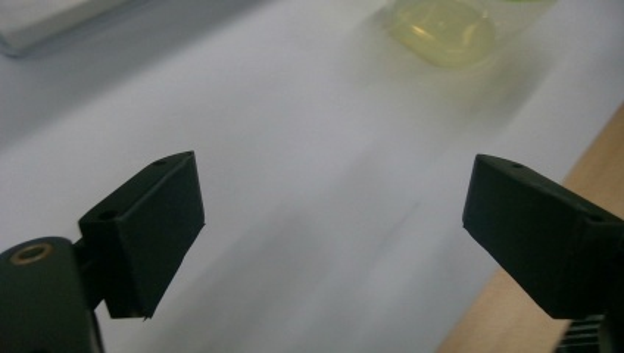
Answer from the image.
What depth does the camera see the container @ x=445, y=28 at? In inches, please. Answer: 8.1 inches.
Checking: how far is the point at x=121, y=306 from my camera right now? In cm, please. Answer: 7.3 centimetres.
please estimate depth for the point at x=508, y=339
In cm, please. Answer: 13.2 centimetres.
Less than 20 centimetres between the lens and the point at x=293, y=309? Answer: Yes.
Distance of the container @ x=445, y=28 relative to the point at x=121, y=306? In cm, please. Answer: 22.4 centimetres.
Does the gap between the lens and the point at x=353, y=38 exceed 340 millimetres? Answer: No.
